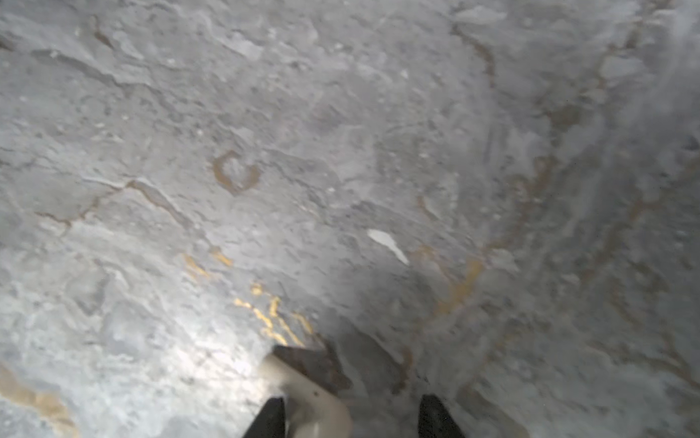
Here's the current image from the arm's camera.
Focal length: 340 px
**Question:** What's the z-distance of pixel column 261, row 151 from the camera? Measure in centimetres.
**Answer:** 10.3 centimeters

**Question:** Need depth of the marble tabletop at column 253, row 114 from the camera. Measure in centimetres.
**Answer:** 10.4 centimeters

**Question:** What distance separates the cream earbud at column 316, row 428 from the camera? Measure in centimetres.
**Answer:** 9.8 centimeters

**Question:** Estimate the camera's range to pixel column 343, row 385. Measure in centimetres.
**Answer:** 10.0 centimeters

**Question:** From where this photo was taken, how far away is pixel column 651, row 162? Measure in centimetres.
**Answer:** 9.9 centimeters

